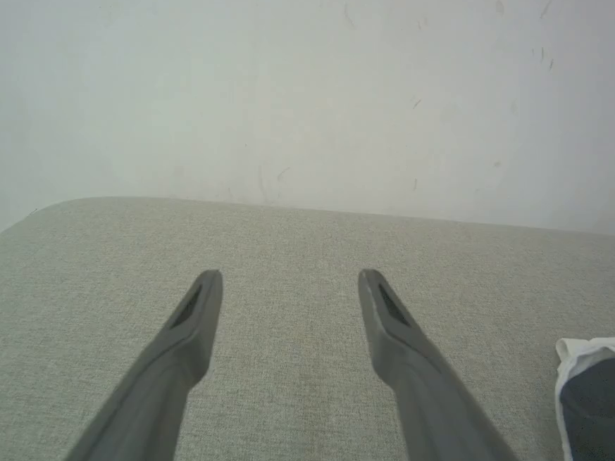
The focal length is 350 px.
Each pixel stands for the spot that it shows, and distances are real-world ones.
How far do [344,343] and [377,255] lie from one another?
12.2cm

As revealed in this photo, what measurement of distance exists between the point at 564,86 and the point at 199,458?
25.38 inches

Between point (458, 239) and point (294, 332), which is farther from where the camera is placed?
point (458, 239)

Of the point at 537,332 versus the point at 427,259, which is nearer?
the point at 537,332

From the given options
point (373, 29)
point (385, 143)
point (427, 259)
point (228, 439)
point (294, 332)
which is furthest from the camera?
point (385, 143)

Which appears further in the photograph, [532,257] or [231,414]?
[532,257]

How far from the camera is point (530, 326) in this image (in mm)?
262

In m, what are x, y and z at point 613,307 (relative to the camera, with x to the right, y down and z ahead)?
(0.258, 0.065, 0.288)

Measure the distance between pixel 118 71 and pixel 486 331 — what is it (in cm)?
58.7

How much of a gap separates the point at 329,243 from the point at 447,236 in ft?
0.436

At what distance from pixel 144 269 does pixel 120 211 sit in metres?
0.149

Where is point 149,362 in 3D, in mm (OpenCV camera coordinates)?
(-32, 26, 69)

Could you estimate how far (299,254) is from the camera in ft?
1.111

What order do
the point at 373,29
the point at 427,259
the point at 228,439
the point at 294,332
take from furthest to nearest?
the point at 373,29, the point at 427,259, the point at 294,332, the point at 228,439

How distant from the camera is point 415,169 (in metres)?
0.587

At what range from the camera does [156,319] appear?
25.6 centimetres

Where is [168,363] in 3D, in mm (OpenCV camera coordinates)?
(-28, 27, 69)

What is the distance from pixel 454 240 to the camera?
14.81 inches

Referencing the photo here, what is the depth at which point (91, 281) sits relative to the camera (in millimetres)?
293

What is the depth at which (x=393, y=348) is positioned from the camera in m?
0.077

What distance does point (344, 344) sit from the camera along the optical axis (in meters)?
0.241

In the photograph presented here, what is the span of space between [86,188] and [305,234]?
486mm

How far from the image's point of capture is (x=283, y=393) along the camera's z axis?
0.684ft
